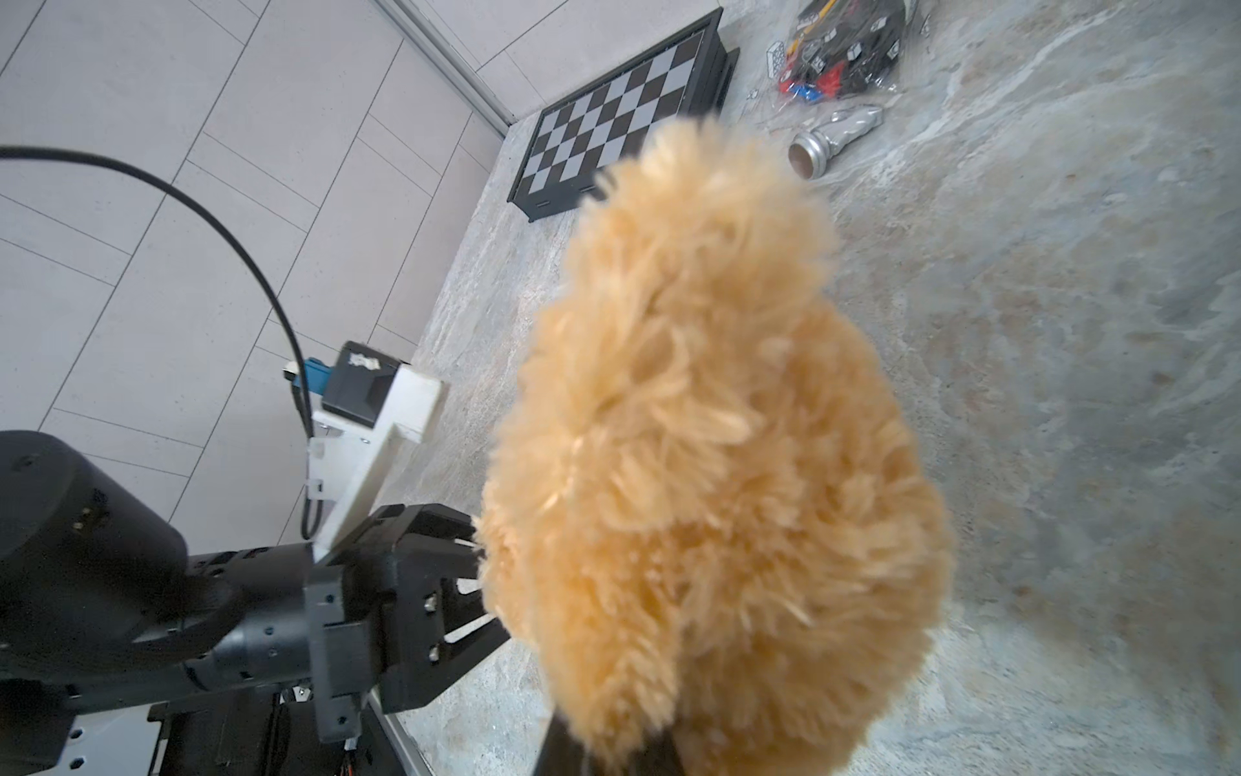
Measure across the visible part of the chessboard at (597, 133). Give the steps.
Real span ≈ 26.0 cm
Edges: (511, 189), (724, 52)
Span in the image = √((724 − 511)² + (189 − 52)²) = 253 px
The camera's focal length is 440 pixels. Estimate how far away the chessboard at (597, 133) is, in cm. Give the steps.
Depth = focal length × real span / span in the image = 440 × 26.0 / 253 = 45.2 cm
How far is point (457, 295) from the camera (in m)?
0.62
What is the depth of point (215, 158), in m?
0.53
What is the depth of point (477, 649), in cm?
21.3
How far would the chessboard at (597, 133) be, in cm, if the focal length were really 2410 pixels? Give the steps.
Depth = focal length × real span / span in the image = 2410 × 26.0 / 253 = 247.7 cm
